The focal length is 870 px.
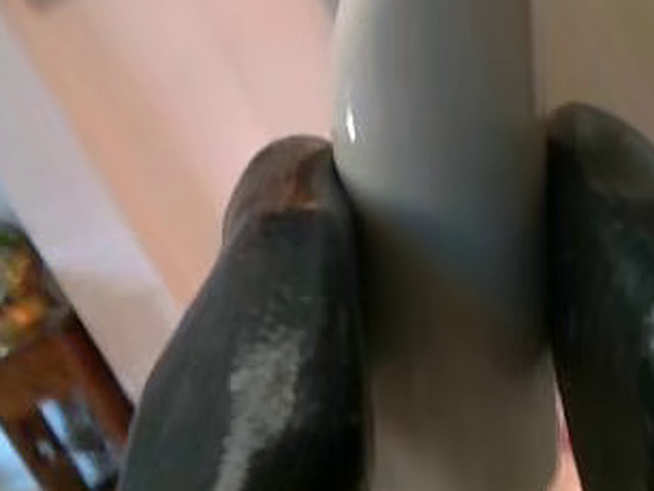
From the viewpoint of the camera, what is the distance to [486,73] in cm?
7.7

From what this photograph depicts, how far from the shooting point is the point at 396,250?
3.25 inches

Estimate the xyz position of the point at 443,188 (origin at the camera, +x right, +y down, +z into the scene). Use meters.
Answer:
(0.011, -0.005, 0.080)

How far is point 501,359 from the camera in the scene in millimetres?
87

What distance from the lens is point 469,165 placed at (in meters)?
0.079

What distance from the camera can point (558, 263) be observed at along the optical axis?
0.255 ft

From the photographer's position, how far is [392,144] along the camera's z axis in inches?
3.13

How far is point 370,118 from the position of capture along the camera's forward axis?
80 mm

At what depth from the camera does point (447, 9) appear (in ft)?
0.242

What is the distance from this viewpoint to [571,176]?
7.6cm

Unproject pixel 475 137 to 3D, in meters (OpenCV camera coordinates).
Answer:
(0.014, -0.010, 0.079)

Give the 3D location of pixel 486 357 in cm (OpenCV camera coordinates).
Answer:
(1.6, 1.1, 8.7)
